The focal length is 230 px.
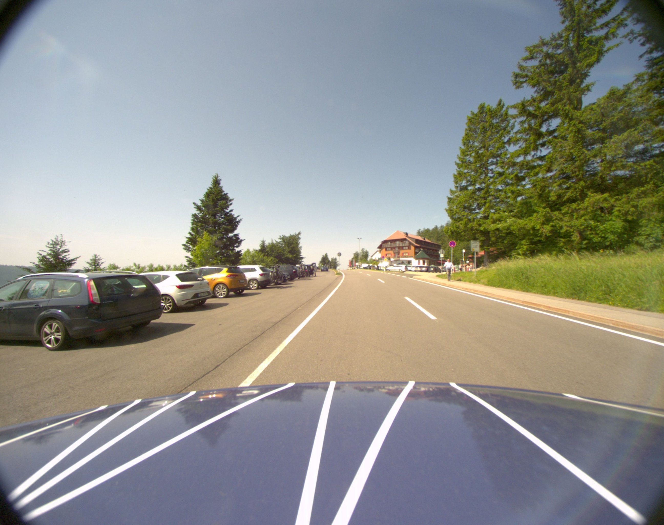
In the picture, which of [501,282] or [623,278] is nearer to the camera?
[623,278]

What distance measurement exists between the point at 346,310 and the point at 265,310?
303 cm

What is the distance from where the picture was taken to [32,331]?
4461mm

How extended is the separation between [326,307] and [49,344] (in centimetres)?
684

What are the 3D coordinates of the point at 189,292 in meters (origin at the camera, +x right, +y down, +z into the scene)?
(-5.00, 0.96, 8.10)

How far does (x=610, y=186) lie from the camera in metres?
16.0

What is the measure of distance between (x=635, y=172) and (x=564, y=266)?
1293cm

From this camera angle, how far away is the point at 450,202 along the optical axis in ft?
89.9

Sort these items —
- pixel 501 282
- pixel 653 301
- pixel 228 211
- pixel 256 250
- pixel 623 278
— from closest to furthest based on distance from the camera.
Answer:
pixel 653 301 < pixel 623 278 < pixel 501 282 < pixel 228 211 < pixel 256 250

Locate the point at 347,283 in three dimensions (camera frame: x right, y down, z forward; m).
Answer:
(1.13, 1.48, 18.39)

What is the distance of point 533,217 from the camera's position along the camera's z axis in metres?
19.2

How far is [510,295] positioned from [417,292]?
13.4 ft

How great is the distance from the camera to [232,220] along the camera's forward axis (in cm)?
2456

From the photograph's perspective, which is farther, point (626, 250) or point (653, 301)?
point (626, 250)

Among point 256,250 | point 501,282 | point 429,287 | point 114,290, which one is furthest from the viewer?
point 256,250

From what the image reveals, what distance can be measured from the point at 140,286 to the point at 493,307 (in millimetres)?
10830

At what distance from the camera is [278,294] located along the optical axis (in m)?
13.1

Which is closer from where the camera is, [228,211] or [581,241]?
[581,241]

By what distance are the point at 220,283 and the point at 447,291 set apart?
12.0 meters

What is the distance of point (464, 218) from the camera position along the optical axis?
2537 cm

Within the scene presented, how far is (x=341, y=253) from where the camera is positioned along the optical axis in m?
34.6

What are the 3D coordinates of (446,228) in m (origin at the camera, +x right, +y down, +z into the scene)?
(12.96, -4.24, 26.68)

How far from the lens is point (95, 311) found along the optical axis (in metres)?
4.50
